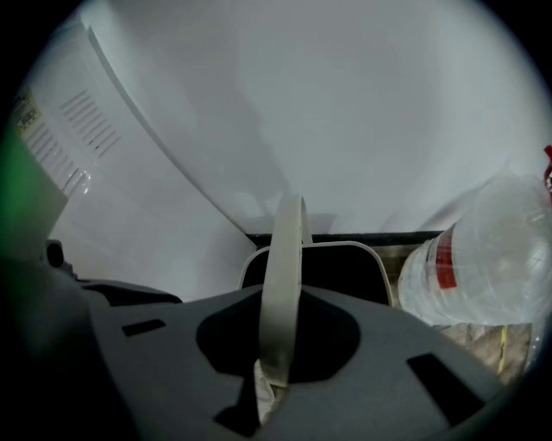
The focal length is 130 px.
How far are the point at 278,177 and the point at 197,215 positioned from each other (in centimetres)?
20.3

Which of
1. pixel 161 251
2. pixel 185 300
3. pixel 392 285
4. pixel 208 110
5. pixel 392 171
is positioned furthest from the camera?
pixel 392 285

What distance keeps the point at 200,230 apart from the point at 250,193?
14.9cm

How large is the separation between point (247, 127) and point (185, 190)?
189mm

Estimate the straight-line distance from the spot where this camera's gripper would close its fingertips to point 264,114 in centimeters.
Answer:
19.0

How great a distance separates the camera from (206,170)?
23.5 centimetres

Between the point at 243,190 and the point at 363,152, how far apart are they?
0.233 meters

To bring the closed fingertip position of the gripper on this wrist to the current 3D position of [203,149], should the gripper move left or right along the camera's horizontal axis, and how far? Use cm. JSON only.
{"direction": "left", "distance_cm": 12.3}

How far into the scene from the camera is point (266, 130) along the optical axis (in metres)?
0.160

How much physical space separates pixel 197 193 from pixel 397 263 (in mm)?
640

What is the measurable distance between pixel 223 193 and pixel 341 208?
270 mm

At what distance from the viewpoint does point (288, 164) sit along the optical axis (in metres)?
0.205

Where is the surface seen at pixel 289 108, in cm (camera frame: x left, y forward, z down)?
(-1.3, 13.1, -13.5)

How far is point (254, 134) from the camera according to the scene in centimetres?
16.7

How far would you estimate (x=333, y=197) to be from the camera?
25.2 cm

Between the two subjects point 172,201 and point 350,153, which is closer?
point 350,153

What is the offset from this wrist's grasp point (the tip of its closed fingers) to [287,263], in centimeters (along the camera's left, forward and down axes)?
(-1.3, -2.3, -2.3)

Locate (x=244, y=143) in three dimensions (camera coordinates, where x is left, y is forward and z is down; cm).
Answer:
(5.2, 18.0, -11.5)

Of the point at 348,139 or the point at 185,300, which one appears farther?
the point at 185,300

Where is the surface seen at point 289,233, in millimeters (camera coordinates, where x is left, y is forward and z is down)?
(-8, 99, 11)

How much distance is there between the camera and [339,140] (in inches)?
6.14

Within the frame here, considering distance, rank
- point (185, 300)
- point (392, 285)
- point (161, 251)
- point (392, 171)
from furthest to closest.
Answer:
point (392, 285) > point (185, 300) > point (161, 251) > point (392, 171)

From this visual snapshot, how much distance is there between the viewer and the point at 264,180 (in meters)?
0.241

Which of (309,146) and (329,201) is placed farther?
(329,201)

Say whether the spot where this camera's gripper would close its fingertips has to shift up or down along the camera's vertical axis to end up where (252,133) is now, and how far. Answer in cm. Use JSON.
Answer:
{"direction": "up", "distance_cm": 17.5}

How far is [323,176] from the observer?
213 mm

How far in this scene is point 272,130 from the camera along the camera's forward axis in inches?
6.28
